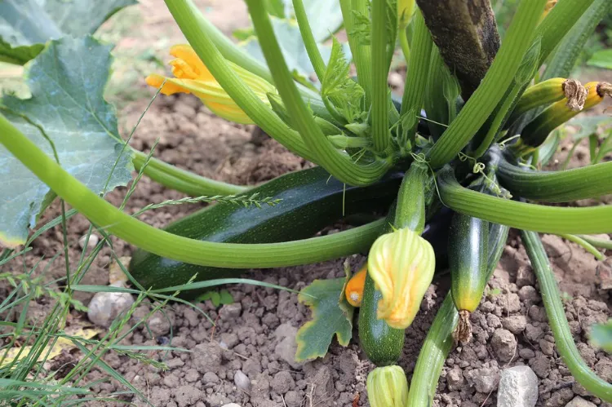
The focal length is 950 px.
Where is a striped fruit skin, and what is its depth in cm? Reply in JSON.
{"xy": [467, 260], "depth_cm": 82.0}
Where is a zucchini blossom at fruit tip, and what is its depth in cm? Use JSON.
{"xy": [207, 83], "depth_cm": 90.0}
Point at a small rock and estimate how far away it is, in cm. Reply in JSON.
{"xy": [108, 306], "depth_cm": 93.9}
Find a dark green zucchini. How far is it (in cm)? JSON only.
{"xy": [263, 221], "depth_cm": 93.0}
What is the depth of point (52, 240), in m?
1.023
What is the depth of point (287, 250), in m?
0.805
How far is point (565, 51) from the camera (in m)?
0.952
